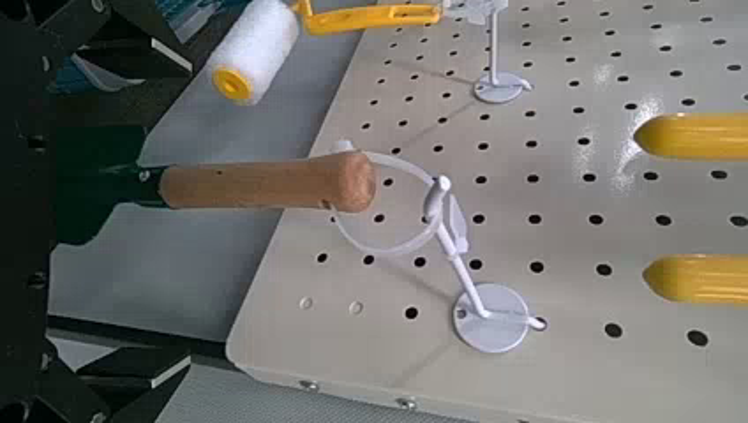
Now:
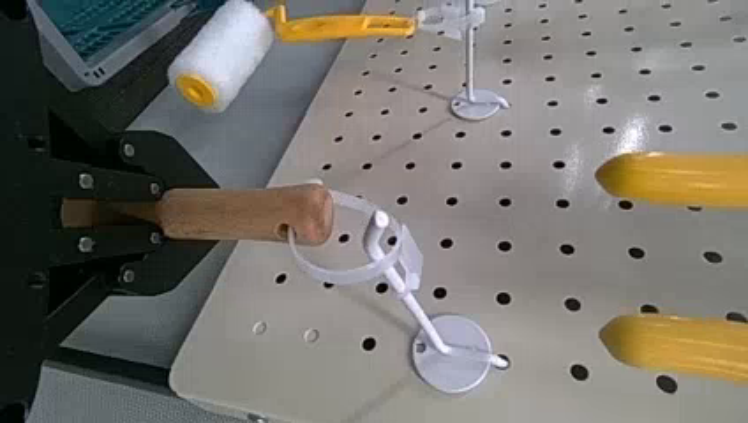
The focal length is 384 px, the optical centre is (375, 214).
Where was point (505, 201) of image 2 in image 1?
[533, 178]
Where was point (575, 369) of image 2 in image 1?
[610, 328]
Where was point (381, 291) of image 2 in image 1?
[420, 265]
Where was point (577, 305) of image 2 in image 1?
[608, 270]
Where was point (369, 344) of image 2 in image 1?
[411, 313]
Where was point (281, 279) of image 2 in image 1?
[322, 258]
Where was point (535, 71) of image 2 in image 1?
[555, 52]
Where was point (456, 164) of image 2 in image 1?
[482, 145]
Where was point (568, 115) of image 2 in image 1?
[590, 94]
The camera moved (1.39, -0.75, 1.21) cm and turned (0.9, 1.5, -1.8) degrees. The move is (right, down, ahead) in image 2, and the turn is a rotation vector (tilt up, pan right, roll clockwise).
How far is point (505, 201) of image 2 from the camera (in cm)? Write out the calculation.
Same point in image 1: (533, 178)
Lens distortion: small
With the camera's turn undone = (533, 178) rotated by (-0.9, -1.5, 1.8) degrees = (522, 189)
Shift in x = 522 - 505 = 17 px
Pixels from centre = 522 - 375 = 147 px
Depth = (focal length * move right - pixels from centre * move ahead) / shift = (384 * 1.39 - 147 * 1.21) / 17 = (533.76 - 177.87) / 17 = 355.89 / 17 = 20.9 cm
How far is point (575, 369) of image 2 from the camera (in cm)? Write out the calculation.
Same point in image 1: (610, 328)
Lens distortion: small
With the camera's turn undone = (610, 328) rotated by (-0.9, -1.5, 1.8) degrees = (594, 340)
Shift in y = 340 - 369 = -29 px
Pixels from centre = 340 - 214 = 126 px
Depth = (focal length * move down - pixels from centre * move ahead) / shift = (384 * (-0.75) - 126 * 1.21) / (-29) = (-288 - 152.46) / (-29) = -440.46 / (-29) = 15.2 cm
